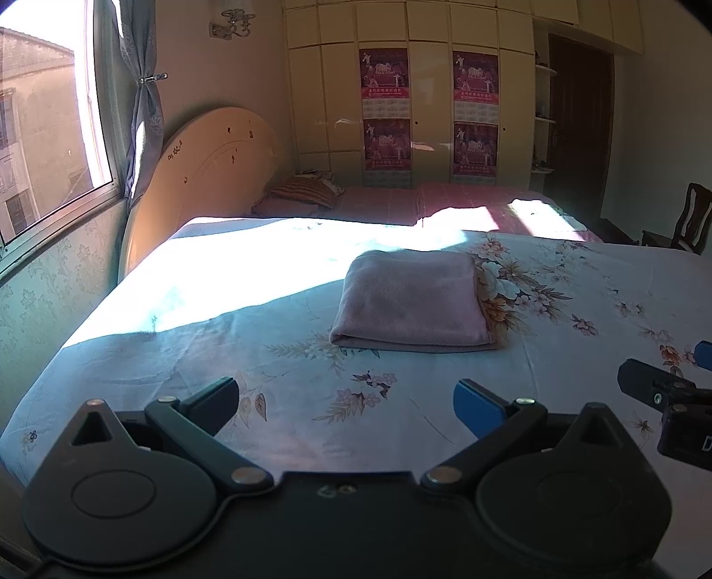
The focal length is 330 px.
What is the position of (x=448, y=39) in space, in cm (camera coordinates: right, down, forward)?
(78.3, -205.0, 189.9)

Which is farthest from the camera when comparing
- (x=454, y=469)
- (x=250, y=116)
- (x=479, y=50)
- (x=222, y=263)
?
(x=479, y=50)

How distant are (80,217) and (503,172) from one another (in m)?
2.902

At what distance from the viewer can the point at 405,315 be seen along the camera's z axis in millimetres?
478

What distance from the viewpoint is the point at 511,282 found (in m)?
0.591

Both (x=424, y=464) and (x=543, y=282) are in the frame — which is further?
(x=543, y=282)

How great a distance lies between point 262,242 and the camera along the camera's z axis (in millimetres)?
764

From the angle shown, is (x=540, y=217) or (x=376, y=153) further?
(x=376, y=153)

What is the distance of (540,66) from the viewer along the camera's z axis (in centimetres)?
188.9

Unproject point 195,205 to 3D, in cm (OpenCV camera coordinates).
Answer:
(-65.7, -41.4, 127.7)

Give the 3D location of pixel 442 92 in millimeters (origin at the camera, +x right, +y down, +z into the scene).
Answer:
(743, -1665, 2183)

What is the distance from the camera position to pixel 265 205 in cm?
183.6

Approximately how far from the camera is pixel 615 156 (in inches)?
95.58

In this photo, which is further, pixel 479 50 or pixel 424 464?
pixel 479 50

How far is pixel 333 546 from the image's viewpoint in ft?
0.140

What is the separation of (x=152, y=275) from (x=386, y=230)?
1.851ft

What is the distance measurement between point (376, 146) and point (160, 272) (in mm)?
2342

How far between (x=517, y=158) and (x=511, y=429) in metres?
2.987

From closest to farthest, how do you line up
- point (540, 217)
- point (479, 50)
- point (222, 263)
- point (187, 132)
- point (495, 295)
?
point (495, 295), point (222, 263), point (187, 132), point (540, 217), point (479, 50)

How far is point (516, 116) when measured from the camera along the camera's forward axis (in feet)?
7.154

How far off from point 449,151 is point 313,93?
121.1 cm

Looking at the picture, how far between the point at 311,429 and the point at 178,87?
1.476m

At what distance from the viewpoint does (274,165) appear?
83.00 inches
